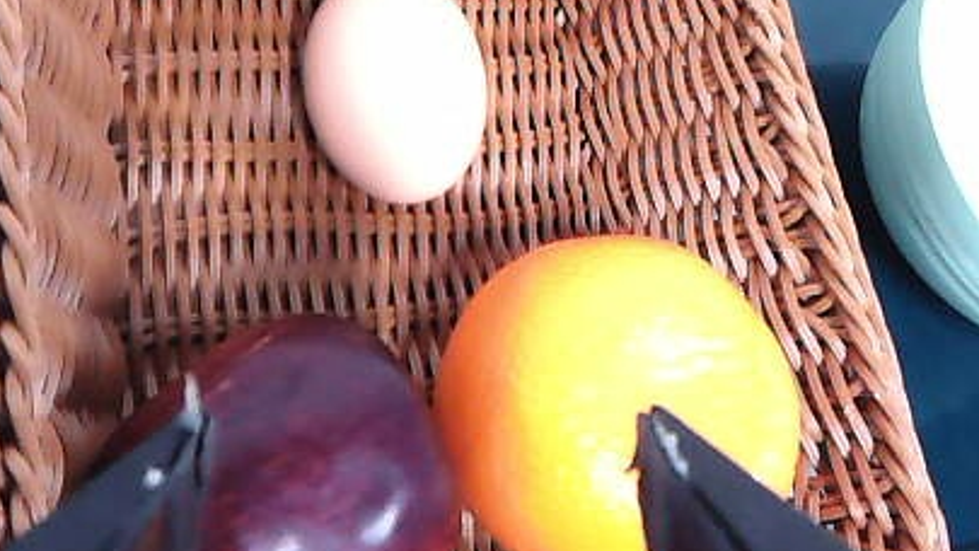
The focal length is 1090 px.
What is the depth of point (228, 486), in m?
0.185
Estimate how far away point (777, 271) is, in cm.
26.9
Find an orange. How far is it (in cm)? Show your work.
Position in the image: (600, 327)
Endpoints: (472, 510), (749, 303)
Span in pixels = √((749 − 472)² + (510 − 303)²) = 346 px
Physical span ≈ 7.4 cm
Distance from the camera = focal length × physical span / span in pixels = 1090 × 7.4 / 346 = 23.3 cm
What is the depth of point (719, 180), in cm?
28.3
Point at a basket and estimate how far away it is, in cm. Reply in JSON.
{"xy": [148, 204], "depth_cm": 25.6}
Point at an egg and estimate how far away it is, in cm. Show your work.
Position in the image: (395, 90)
Endpoints: (303, 84), (487, 84)
Span in pixels = 487 − 303 = 184 px
Physical span ≈ 4.4 cm
Distance from the camera = focal length × physical span / span in pixels = 1090 × 4.4 / 184 = 26.1 cm
